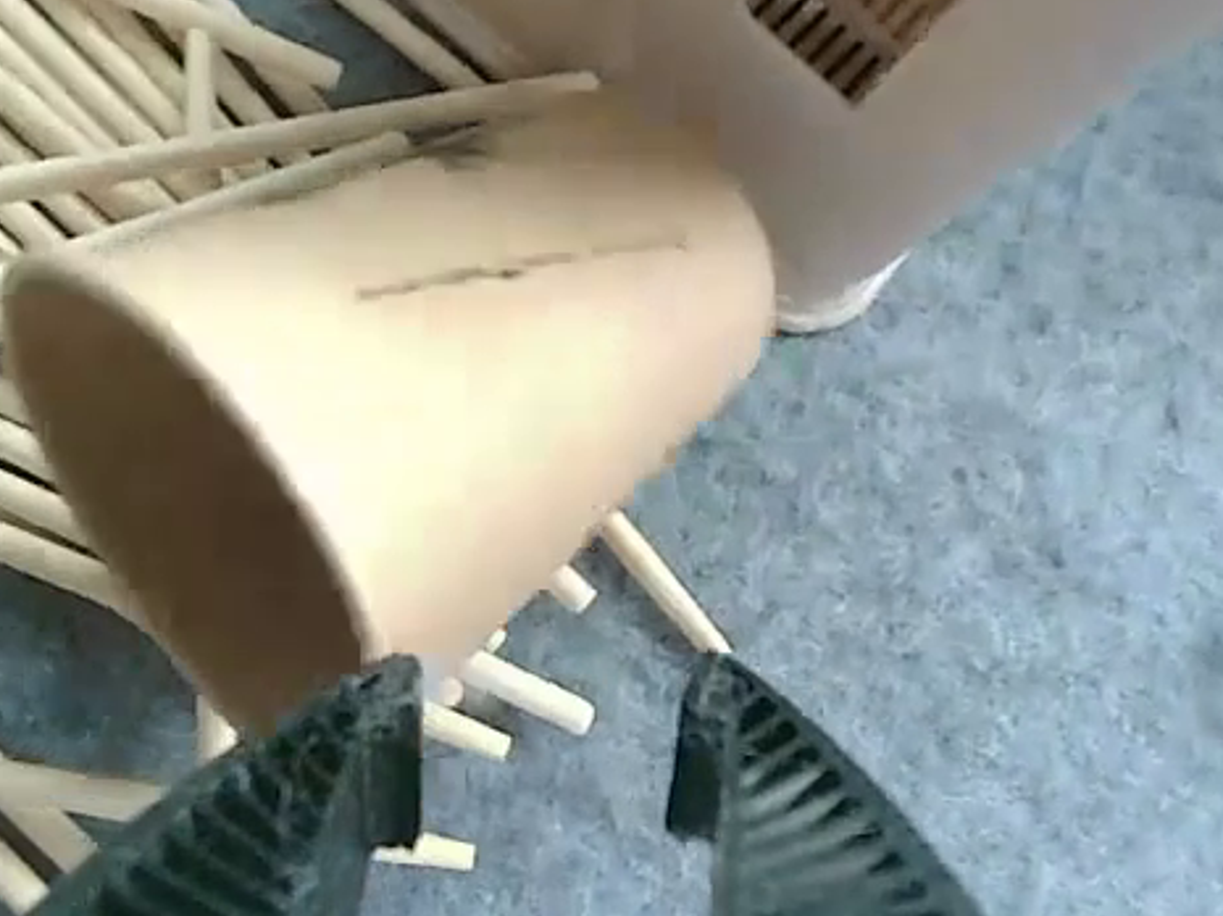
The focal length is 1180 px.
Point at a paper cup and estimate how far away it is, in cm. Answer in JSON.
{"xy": [335, 417], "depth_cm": 13.0}
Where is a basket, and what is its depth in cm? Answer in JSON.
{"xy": [890, 30], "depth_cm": 16.3}
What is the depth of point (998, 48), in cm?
15.0
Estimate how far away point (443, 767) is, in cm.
19.5
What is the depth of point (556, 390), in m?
0.15
